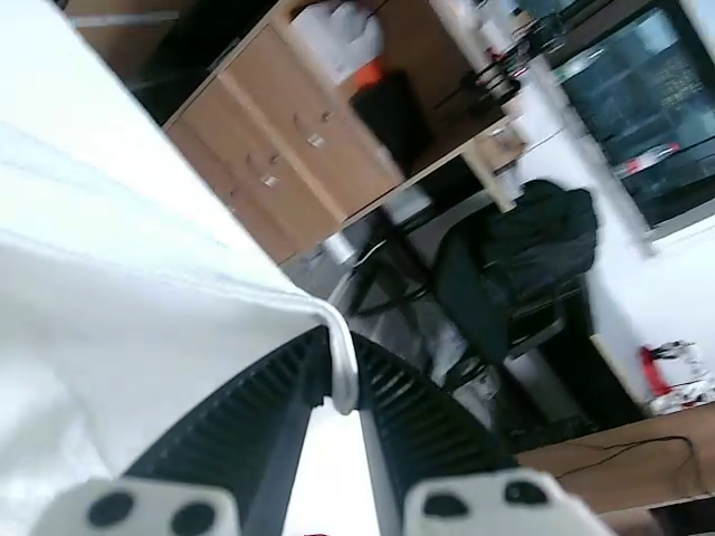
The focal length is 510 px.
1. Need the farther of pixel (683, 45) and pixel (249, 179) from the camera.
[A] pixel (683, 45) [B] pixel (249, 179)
[A]
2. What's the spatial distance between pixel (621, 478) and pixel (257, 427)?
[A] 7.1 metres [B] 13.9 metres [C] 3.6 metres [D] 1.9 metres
[D]
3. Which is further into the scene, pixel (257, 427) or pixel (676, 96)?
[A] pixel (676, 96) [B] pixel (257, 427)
[A]
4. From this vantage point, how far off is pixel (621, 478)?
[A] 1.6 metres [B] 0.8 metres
[A]
